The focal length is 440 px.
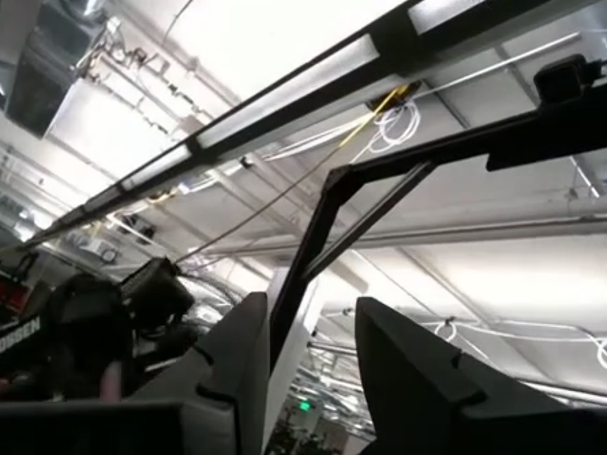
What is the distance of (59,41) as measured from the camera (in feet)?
7.977

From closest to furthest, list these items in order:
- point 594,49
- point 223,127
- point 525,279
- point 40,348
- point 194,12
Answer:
point 40,348 < point 594,49 < point 223,127 < point 194,12 < point 525,279

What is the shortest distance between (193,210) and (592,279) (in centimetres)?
356.8

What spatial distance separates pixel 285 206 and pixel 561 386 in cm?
355.4

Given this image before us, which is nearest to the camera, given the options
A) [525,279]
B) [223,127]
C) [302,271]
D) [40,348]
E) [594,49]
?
[40,348]

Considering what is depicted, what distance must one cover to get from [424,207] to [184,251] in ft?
10.910

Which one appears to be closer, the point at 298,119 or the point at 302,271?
the point at 302,271

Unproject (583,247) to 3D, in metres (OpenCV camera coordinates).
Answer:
(1.854, 0.133, 3.023)

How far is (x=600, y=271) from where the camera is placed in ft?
10.418

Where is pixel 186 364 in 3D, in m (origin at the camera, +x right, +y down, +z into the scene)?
(-0.019, 0.022, 0.068)

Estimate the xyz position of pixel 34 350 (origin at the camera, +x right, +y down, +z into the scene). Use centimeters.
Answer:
(-33.4, 15.3, 52.3)

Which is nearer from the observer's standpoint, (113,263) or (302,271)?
(302,271)

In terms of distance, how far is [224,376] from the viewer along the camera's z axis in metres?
0.064

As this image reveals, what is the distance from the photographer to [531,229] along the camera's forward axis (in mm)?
2590

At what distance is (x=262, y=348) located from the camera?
8.3 centimetres

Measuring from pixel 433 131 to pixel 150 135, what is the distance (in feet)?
6.552

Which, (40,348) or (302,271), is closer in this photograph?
(40,348)

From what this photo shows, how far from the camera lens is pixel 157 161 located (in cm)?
241.6

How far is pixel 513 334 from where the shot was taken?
14.386ft

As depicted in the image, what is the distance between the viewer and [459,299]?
13.947 ft

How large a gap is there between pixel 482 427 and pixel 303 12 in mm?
2436

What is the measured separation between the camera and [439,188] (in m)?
3.044

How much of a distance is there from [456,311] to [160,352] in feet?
14.709
